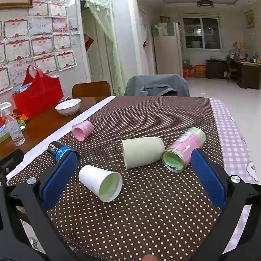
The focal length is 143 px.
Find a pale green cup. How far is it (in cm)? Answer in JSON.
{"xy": [142, 152], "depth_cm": 33.6}
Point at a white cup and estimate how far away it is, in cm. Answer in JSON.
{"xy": [100, 182], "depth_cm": 24.5}
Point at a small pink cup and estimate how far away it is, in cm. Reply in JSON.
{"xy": [82, 130], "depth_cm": 49.1}
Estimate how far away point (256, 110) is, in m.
1.818
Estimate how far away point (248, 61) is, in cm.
285.6
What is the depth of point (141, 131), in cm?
53.0
